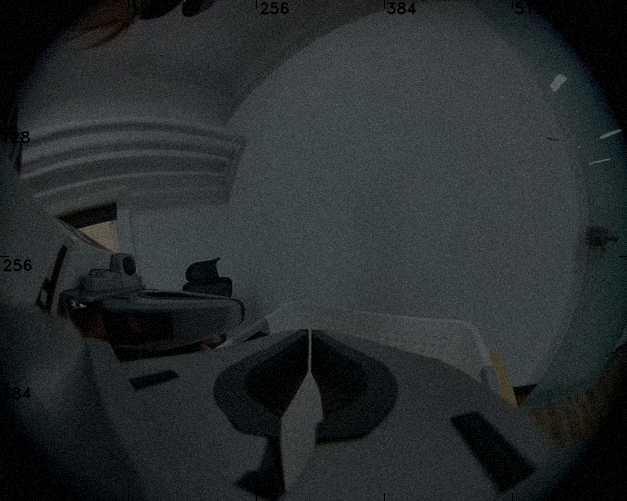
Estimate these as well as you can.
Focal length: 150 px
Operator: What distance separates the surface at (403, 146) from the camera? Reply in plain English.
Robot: Somewhere near 19.3 in.
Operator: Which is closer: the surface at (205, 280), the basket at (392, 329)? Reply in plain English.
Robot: Pretty sure it's the basket at (392, 329).
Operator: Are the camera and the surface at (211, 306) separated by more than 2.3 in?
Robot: Yes
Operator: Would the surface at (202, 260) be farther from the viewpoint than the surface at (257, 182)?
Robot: Yes
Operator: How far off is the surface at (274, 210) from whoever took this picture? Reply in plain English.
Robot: Approximately 39.2 in.
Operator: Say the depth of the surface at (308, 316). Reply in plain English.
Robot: The camera is 13.2 in from the surface at (308, 316).
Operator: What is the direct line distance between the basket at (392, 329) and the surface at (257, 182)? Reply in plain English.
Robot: Roughly 47.3 in in a straight line.
